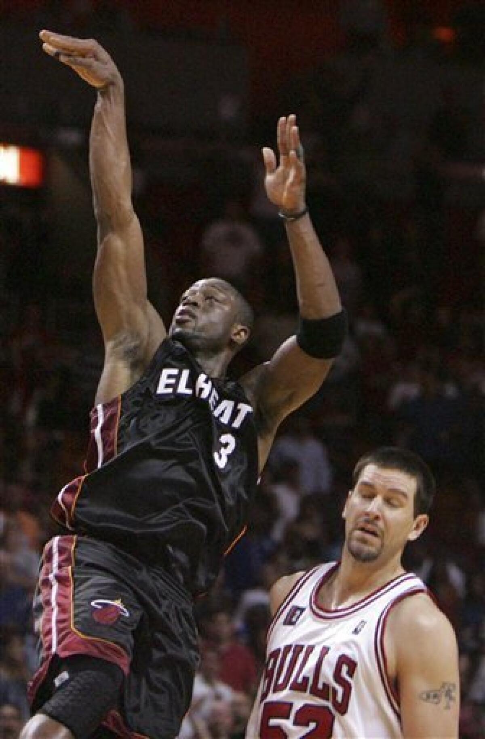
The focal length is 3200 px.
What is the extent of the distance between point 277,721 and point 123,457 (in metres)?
1.17

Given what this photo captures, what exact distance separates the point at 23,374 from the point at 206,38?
8811 millimetres

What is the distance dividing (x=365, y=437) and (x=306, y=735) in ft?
55.1

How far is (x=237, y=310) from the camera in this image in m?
11.1

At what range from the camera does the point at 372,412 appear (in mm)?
26234

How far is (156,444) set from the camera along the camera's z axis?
1017cm

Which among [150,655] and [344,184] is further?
[344,184]

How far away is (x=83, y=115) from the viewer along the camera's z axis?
1148 inches

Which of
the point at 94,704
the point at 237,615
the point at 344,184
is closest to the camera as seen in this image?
the point at 94,704

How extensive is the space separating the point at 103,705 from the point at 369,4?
25851 mm

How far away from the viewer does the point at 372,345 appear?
27375 mm

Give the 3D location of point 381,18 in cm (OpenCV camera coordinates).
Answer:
(149, -375, 3416)

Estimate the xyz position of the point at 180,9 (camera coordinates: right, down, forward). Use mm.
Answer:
(-668, -3856, 34187)

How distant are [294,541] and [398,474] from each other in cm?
1177

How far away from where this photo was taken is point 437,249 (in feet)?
102

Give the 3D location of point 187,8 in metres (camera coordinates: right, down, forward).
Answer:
(-0.59, -3.88, 34.31)

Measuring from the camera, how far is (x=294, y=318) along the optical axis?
26.3 metres

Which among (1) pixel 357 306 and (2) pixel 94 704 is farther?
(1) pixel 357 306

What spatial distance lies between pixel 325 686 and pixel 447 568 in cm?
1291

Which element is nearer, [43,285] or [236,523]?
[236,523]

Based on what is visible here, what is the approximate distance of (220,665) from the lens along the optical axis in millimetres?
18625

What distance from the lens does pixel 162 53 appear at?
30672 millimetres

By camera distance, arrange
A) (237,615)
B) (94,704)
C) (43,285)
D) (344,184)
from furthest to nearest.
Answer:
1. (344,184)
2. (43,285)
3. (237,615)
4. (94,704)
